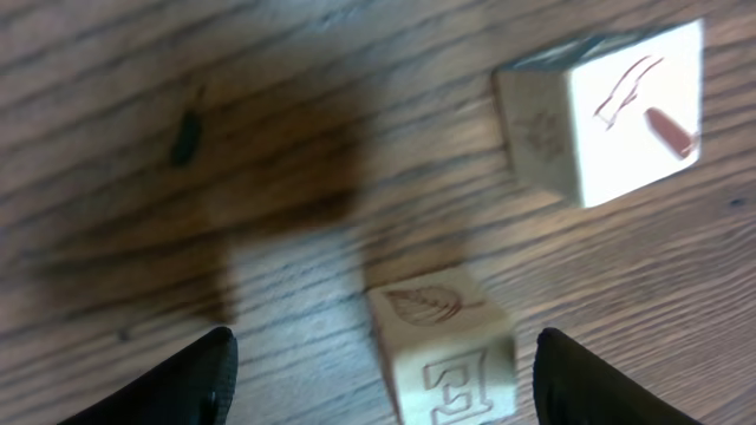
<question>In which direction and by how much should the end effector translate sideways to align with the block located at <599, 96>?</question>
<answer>Right 1.7 inches.</answer>
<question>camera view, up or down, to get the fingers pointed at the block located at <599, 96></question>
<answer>Up.</answer>
